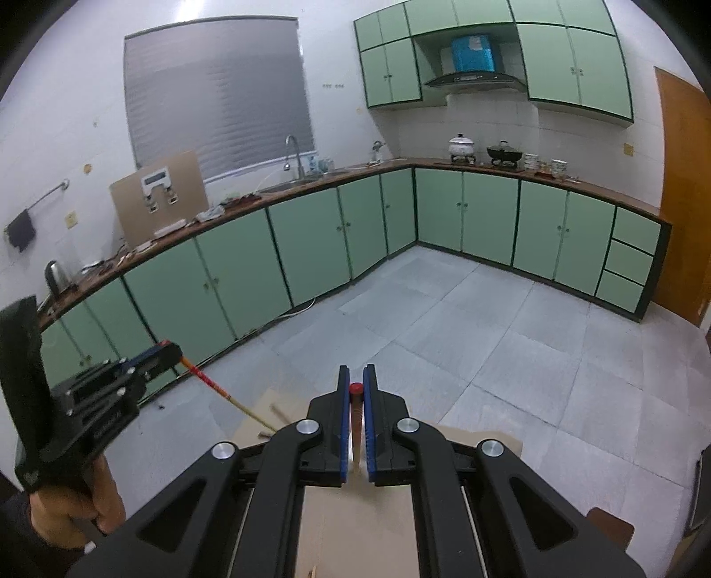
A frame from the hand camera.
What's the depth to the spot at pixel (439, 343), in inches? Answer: 56.2 in.
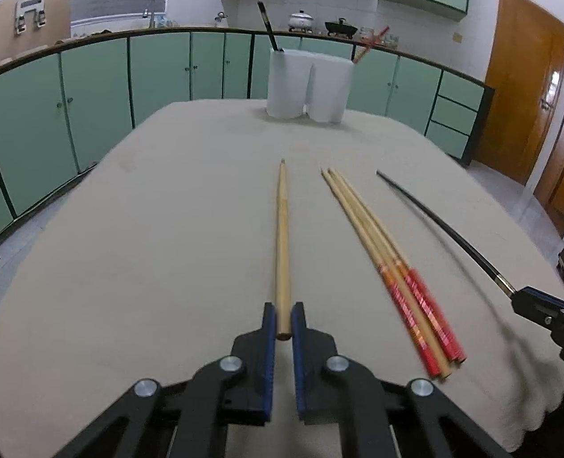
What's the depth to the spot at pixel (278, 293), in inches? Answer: 5.6 in.
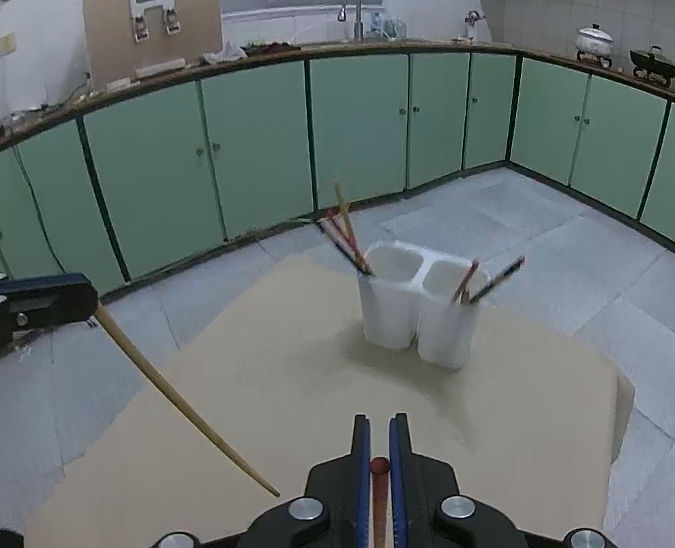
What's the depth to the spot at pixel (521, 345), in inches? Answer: 21.1 in.
